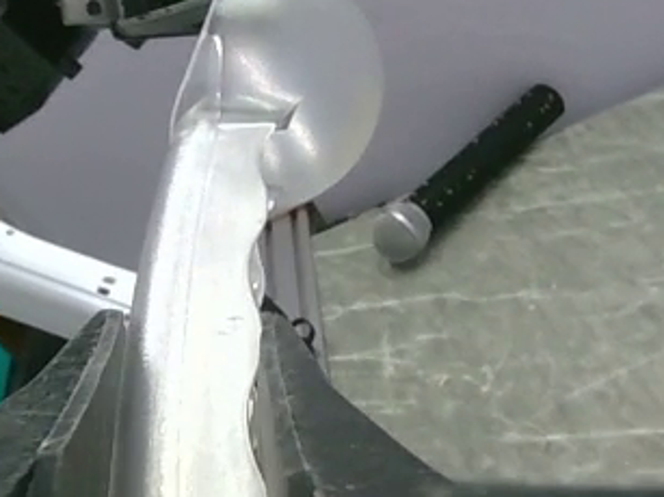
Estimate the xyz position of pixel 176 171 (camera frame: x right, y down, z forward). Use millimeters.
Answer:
(-31, -15, 166)

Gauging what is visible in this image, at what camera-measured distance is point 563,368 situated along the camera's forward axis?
2.075ft

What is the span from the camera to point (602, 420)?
23.22 inches

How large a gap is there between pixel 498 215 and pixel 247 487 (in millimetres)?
673

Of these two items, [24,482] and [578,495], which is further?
[24,482]

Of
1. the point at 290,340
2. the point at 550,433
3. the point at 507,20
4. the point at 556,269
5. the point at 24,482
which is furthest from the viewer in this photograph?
the point at 507,20

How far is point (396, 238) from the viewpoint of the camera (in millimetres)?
761

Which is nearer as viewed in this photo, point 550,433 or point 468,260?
point 550,433

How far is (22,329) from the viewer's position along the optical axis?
2.752 ft

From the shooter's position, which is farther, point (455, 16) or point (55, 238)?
point (55, 238)

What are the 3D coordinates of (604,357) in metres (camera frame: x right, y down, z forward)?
(0.189, 0.076, 0.625)

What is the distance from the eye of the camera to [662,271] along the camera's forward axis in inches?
26.00

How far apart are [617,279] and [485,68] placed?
26.1 centimetres

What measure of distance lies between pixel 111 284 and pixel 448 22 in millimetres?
409

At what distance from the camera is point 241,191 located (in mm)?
164

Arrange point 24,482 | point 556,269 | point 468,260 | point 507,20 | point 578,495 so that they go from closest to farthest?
point 578,495, point 24,482, point 556,269, point 468,260, point 507,20

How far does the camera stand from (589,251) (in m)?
0.705

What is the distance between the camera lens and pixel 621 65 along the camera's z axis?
0.842 metres

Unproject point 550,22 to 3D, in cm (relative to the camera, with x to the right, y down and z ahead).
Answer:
(19.9, -20.9, 80.8)

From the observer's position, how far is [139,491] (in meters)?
0.125

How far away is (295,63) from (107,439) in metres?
0.105

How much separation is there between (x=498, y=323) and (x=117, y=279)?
0.980ft

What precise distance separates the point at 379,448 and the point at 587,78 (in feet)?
2.673
